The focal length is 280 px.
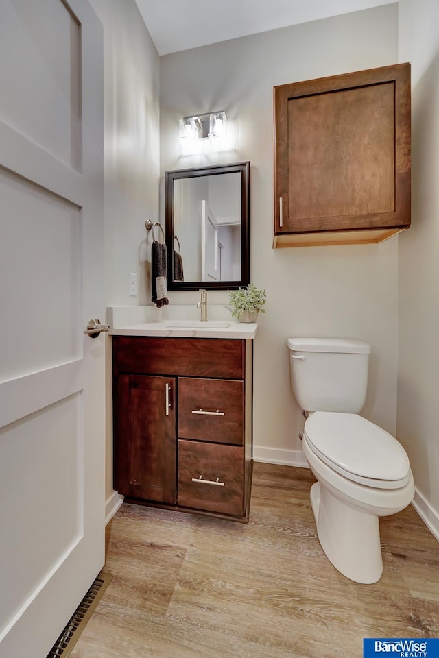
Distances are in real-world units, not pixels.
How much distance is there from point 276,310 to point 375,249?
0.67 m

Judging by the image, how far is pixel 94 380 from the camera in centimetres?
97

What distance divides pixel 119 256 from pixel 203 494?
3.89 feet

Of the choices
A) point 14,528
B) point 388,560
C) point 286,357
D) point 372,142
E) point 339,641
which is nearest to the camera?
point 14,528

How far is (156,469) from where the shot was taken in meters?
1.29

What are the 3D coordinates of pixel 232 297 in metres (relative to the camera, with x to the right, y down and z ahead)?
(0.08, -0.19, 1.70)

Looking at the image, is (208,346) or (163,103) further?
(163,103)

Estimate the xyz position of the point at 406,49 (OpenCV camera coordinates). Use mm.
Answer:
(991, -1485, 1479)

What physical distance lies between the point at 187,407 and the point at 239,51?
216 centimetres

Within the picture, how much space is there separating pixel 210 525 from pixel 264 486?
0.41 meters

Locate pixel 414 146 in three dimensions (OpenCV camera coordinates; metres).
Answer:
(1.00, -0.94, 1.43)

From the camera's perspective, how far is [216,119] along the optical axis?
1765 millimetres

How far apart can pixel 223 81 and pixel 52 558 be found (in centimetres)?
248

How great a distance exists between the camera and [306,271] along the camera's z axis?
5.64 feet

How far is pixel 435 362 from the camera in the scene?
1274 mm

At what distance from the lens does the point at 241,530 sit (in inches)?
49.3

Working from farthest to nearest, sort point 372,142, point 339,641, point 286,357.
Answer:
1. point 286,357
2. point 372,142
3. point 339,641

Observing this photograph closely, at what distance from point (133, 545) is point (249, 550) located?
1.58ft

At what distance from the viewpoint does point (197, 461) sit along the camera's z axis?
1.24 metres

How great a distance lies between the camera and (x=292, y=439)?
1784 millimetres

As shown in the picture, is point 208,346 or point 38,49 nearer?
point 38,49

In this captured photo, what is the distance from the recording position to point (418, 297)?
4.62 ft
